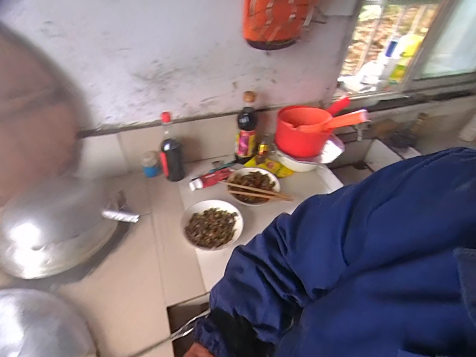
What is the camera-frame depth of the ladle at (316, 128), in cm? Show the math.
Opposite edges: (275, 136), (369, 121)
Physical span parallel to the image plane ≈ 33.2 cm
Span in the image = √((369 − 275)² + (136 − 121)²) = 95 px
Focal length ≈ 250 px
Distance from the camera = focal length × physical span / span in the image = 250 × 33.2 / 95 = 87.4 cm
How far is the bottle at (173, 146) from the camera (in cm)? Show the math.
Opposite edges: (165, 111), (174, 181)
Physical span parallel to the image plane ≈ 23.2 cm
Span in the image = √((174 − 165)² + (181 − 111)²) = 71 px
Distance from the camera = focal length × physical span / span in the image = 250 × 23.2 / 71 = 81.7 cm
